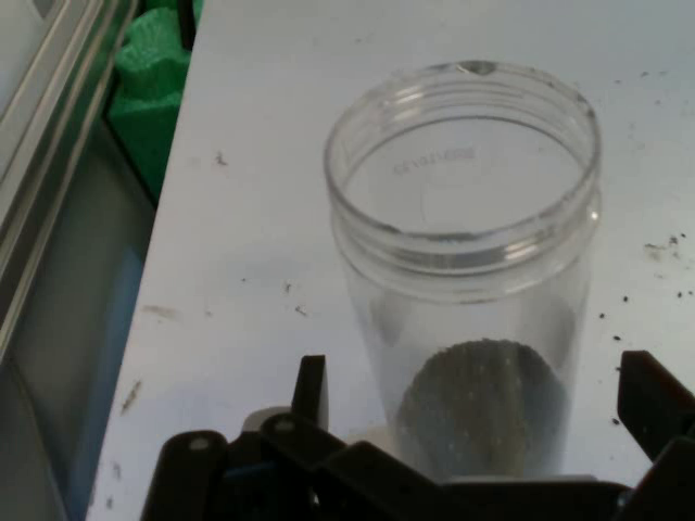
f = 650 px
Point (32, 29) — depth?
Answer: Close to 682mm.
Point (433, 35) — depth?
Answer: Close to 506mm.
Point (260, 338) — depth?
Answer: Close to 348mm.
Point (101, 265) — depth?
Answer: Close to 775mm.
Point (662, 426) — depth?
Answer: Close to 148mm.
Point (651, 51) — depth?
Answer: Close to 445mm.
